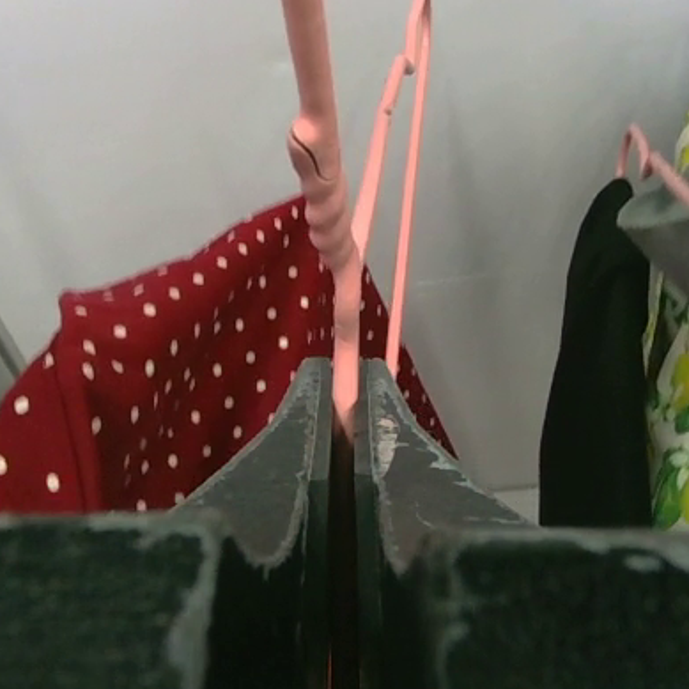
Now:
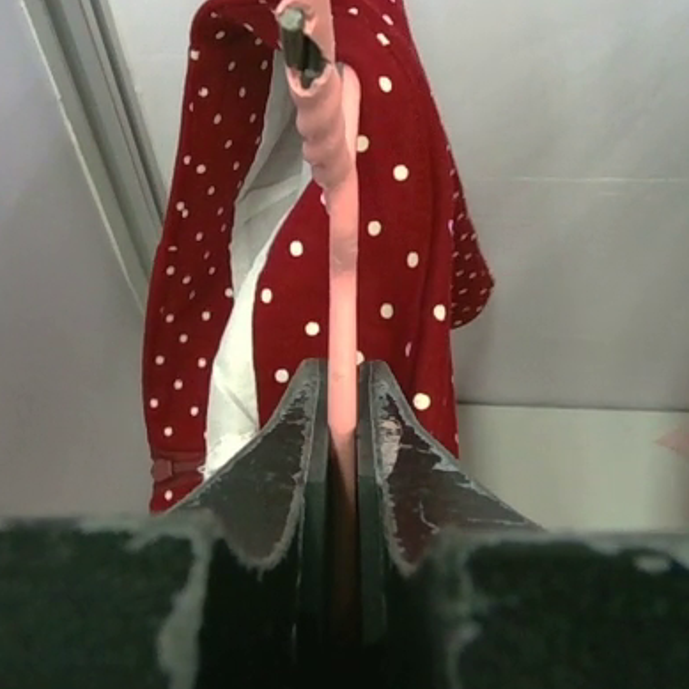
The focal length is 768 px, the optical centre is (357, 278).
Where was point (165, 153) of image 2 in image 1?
[5, 308]
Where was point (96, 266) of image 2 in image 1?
out of view
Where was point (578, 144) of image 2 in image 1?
[379, 252]
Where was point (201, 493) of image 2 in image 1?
on the gripper
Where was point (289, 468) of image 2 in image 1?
on the gripper
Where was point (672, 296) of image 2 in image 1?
[512, 376]
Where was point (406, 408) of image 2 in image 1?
on the gripper
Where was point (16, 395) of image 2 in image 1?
out of view
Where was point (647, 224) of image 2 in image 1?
[466, 314]
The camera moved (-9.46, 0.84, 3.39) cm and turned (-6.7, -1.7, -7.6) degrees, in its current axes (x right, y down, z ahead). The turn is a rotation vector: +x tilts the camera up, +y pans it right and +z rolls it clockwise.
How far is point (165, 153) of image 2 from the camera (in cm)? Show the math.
Same point in image 1: (5, 308)
Lens distortion: small
Corrected for the turn = (5, 308) rotated by (6.7, 1.7, 7.6) degrees = (35, 173)
Shift in x = 35 - 165 = -130 px
Pixels from centre = 35 - 357 = -322 px
Depth = (focal length · move right - pixels from centre · move ahead) / shift = (768 · (-9.46) - (-322) · 3.39) / (-130) = (-7265.28 - (-1091.58)) / (-130) = -6173.7 / (-130) = 47.5 cm
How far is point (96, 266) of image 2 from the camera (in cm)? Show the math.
Same point in image 1: out of view, so can't triangulate
Depth ≈ 46.7 cm
